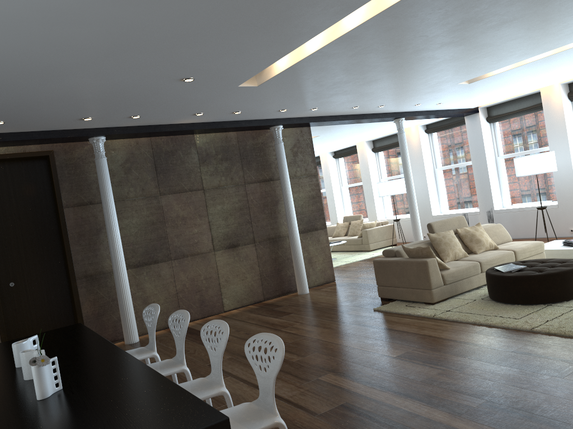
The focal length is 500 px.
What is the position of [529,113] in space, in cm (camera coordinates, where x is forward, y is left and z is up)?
(1046, -511, 214)

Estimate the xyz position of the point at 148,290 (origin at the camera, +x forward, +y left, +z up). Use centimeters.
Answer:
(735, 205, -112)

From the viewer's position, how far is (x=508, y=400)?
11.0 ft

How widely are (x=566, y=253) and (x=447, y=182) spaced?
5.16m

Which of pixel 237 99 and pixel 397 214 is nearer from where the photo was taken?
pixel 237 99

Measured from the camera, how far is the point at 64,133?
6488mm

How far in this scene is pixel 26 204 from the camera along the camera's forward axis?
22.3ft

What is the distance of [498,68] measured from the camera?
7191mm

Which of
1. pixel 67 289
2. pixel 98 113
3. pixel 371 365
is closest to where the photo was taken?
pixel 371 365

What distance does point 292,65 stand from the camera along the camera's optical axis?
525 cm

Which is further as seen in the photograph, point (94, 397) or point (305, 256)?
point (305, 256)

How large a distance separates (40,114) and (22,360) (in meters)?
3.35

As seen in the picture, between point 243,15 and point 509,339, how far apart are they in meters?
3.63

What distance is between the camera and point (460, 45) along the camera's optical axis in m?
5.56

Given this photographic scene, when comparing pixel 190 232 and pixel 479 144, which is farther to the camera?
pixel 479 144

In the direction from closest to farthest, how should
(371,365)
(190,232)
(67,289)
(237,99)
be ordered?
1. (371,365)
2. (237,99)
3. (67,289)
4. (190,232)

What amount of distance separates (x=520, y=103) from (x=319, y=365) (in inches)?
332

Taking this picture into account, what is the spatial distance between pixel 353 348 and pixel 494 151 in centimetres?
798

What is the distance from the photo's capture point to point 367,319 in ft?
20.0

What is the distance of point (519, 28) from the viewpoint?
5.25 metres

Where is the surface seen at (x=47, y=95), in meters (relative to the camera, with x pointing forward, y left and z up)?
(4.89, 2.36, 1.17)

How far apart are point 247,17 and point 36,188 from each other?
458cm

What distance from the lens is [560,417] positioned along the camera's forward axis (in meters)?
3.02
